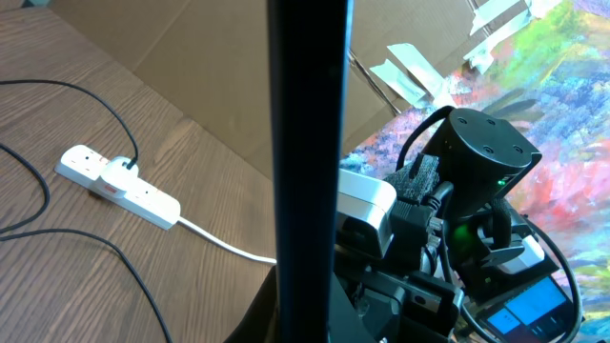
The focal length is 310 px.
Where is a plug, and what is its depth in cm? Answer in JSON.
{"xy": [117, 177], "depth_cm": 49.3}
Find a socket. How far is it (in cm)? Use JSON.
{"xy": [81, 165], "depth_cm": 49.1}
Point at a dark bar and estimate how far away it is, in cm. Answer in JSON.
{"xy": [310, 25], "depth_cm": 4.1}
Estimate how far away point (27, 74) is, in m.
0.549
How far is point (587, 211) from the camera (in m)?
1.233
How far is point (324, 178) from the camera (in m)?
0.050
